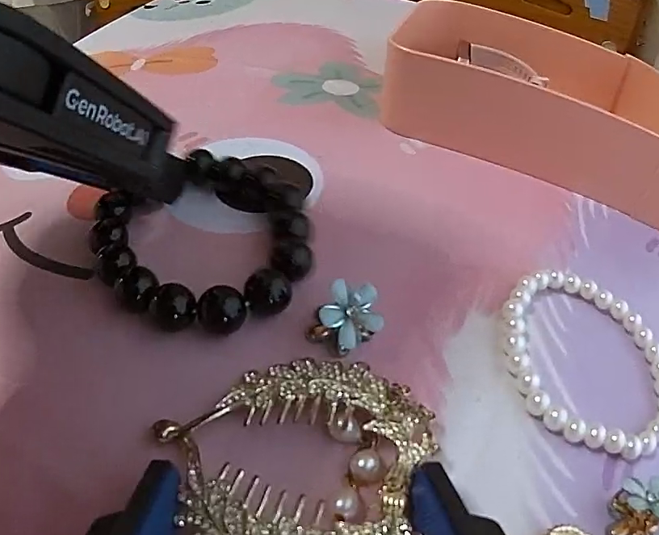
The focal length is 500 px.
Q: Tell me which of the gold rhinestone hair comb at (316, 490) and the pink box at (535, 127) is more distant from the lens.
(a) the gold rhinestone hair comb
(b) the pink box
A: b
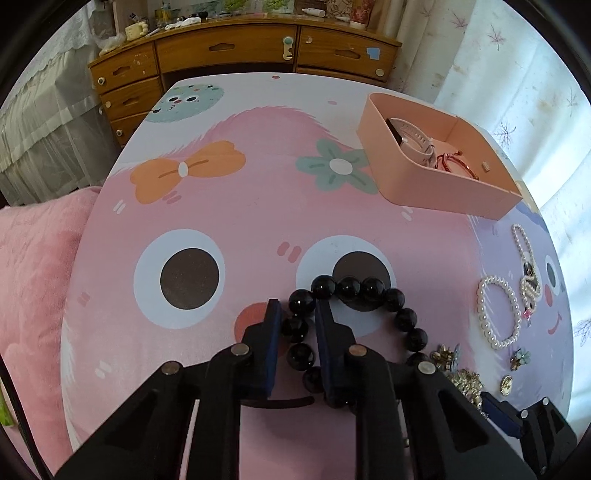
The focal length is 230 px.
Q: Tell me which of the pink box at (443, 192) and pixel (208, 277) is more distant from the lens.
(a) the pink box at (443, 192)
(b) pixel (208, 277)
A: a
